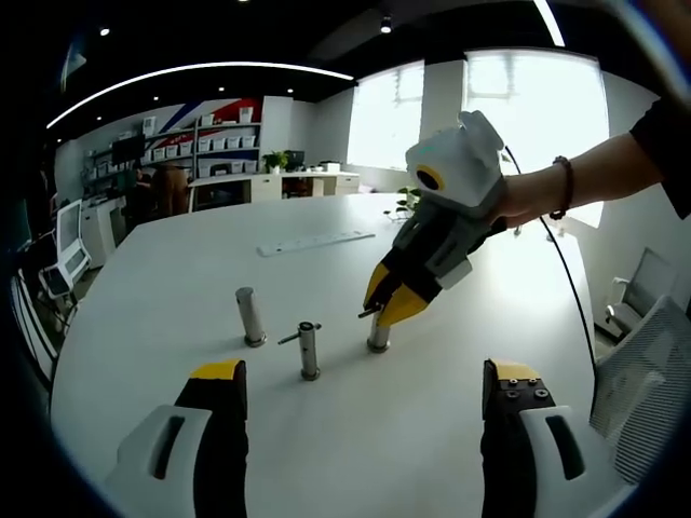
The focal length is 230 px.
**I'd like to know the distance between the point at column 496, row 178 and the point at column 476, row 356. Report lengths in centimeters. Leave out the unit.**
19

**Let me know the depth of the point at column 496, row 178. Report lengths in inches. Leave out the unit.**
6

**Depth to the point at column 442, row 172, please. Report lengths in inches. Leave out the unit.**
6

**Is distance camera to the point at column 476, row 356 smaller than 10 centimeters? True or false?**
false

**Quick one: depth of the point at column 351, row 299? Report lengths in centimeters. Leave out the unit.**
32

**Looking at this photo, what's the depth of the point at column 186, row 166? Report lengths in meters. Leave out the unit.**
3.60

